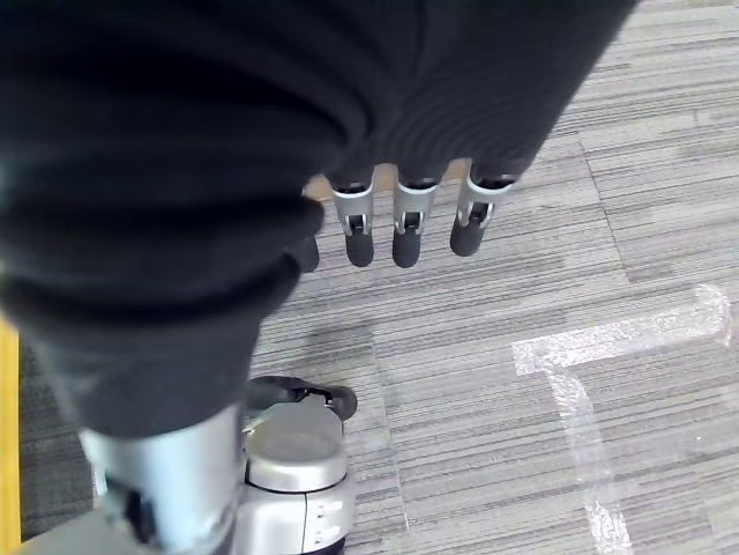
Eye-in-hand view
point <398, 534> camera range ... 0.597 m
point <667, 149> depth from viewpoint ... 0.772 m
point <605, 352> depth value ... 0.672 m
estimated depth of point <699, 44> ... 0.839 m
